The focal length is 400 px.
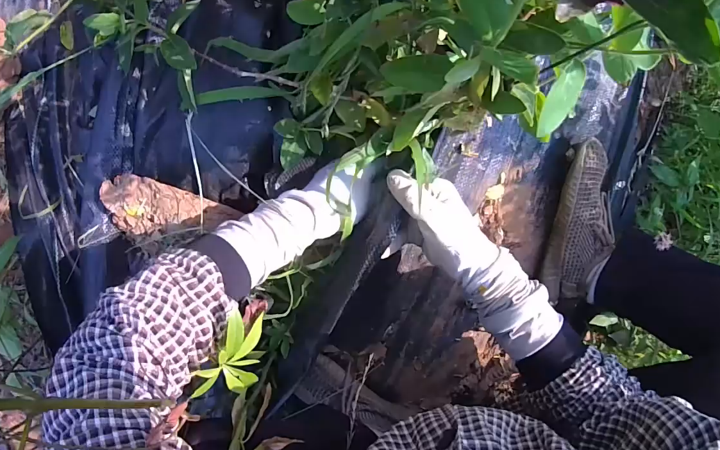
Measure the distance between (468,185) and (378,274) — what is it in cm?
15.7

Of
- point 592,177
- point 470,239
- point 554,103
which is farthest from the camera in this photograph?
point 592,177

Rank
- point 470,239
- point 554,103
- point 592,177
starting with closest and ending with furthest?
point 554,103
point 470,239
point 592,177

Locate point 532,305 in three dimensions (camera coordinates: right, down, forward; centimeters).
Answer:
(15.5, 6.9, 32.5)

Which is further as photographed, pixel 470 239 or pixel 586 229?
pixel 586 229

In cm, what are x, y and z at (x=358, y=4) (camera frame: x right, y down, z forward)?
(0.0, -14.3, 22.6)

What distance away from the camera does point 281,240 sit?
0.323 meters

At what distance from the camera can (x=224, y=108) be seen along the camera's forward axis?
376 millimetres

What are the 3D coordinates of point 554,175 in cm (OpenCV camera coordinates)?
(27.1, -7.4, 50.2)

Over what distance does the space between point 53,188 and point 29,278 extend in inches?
5.27

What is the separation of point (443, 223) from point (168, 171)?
34.2cm

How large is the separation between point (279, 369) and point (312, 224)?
0.261 meters

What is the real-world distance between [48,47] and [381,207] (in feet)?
1.831

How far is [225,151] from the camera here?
1.306 feet

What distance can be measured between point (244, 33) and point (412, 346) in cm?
43.8

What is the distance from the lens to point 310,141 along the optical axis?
1.240 ft

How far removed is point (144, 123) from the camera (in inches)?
16.81

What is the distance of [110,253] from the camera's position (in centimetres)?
45.1

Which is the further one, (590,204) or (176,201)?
(590,204)

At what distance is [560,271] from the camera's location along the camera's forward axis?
51.5 centimetres

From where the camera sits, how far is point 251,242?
310 millimetres

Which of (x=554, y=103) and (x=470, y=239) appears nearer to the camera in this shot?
(x=554, y=103)

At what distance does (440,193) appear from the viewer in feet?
1.181
